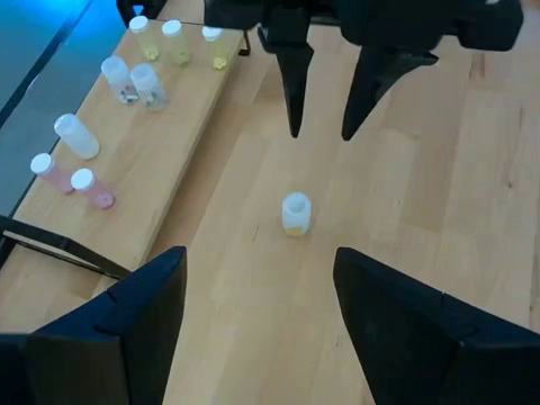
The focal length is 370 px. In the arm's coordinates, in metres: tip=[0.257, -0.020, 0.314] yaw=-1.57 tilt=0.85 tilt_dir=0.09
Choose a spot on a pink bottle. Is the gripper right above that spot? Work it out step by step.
Pink bottle: pixel (45, 168)
Going straight down, the gripper lands at: (270, 367)
Gap right in the image ≈ -0.251 m
Gap up in the image ≈ 0.209 m
Image right, in the arm's axes = (cos(yaw), sin(yaw)) = (cos(-1.57), sin(-1.57)) = (0.001, -1.000)
Image up, in the arm's axes = (-sin(yaw), cos(yaw)) = (1.000, 0.001)
Move = gap right * image right + gap up * image up = -0.251 * (0.001, -1.000) + 0.209 * (1.000, 0.001) = (0.209, 0.251) m
Target = tip + move = (0.257, -0.020) + (0.209, 0.251) = (0.466, 0.231) m
Distance to move = sqrt(0.209^2 + 0.251^2) = 0.327 m
Lined up (within 0.02 m)? 0.327 >= 0.02, so no
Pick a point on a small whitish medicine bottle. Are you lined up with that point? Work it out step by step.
Small whitish medicine bottle: pixel (70, 128)
Going straight down, the gripper lands at: (270, 367)
Gap right in the image ≈ -0.231 m
Gap up in the image ≈ 0.266 m
Image right, in the arm's axes = (cos(yaw), sin(yaw)) = (cos(-1.57), sin(-1.57)) = (0.001, -1.000)
Image up, in the arm's axes = (-sin(yaw), cos(yaw)) = (1.000, 0.001)
Move = gap right * image right + gap up * image up = -0.231 * (0.001, -1.000) + 0.266 * (1.000, 0.001) = (0.266, 0.231) m
Target = tip + move = (0.257, -0.020) + (0.266, 0.231) = (0.523, 0.211) m
Distance to move = sqrt(0.266^2 + 0.231^2) = 0.352 m
Lined up (within 0.02 m)? 0.352 >= 0.02, so no
